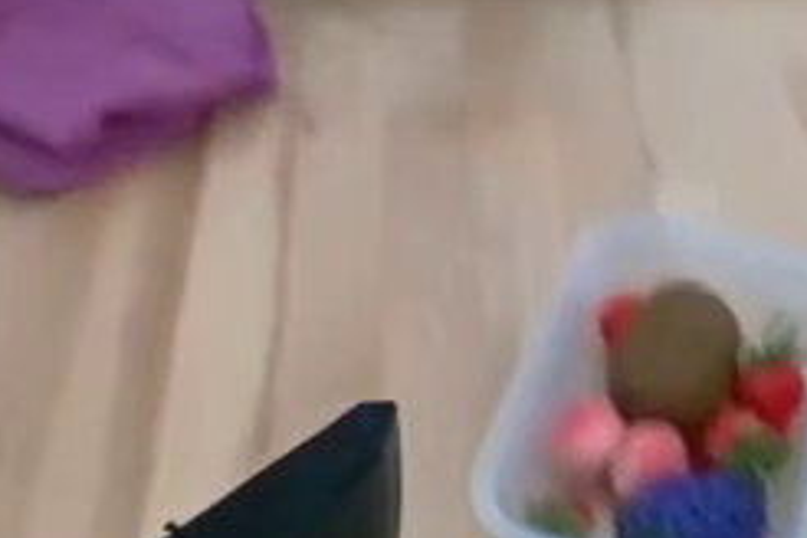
Panning which way, right or left, would be sensible if you want the brown kiwi centred in the shot? right
Suppose two copies of the brown kiwi slid sideways at the same speed in opposite directions. Which way, left or right, is the one that exits the photo last going? left
